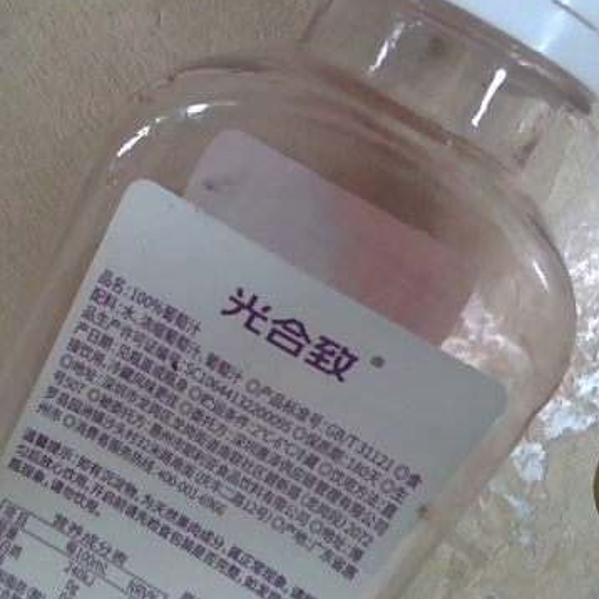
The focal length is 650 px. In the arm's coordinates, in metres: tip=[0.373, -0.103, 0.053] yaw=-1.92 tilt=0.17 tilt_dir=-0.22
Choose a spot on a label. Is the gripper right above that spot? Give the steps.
Label: pixel (231, 442)
Going straight down, the gripper lands at: (266, 459)
Offset right in the image ≈ -0.004 m
Offset up in the image ≈ 0.006 m
Image right, in the arm's axes = (cos(yaw), sin(yaw)) = (cos(-1.92), sin(-1.92)) = (-0.342, -0.940)
Image up, in the arm's axes = (-sin(yaw), cos(yaw)) = (0.940, -0.342)
Move = offset right × image right + offset up × image up = -0.004 × (-0.342, -0.940) + 0.006 × (0.940, -0.342) = (0.007, 0.002) m
Goal = tip + move = (0.373, -0.103) + (0.007, 0.002) = (0.380, -0.101) m
Length of the move = √(0.007² + 0.002²) = 0.007 m
Lined up (within 0.02 m)? 0.007 < 0.02, so yes
